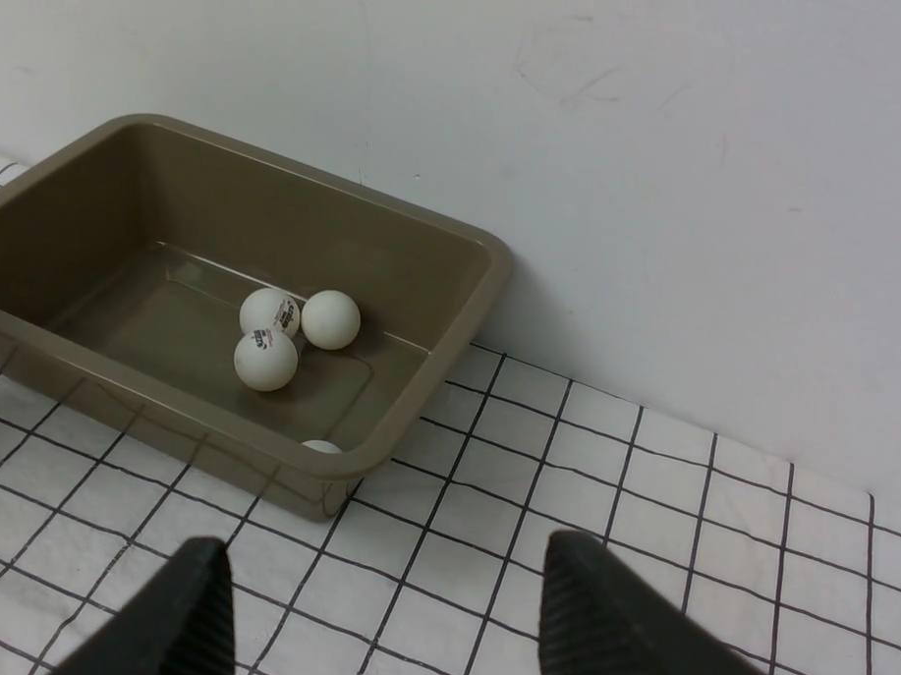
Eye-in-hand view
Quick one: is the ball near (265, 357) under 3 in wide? Yes
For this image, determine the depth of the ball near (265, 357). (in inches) Approx. 21.5 in
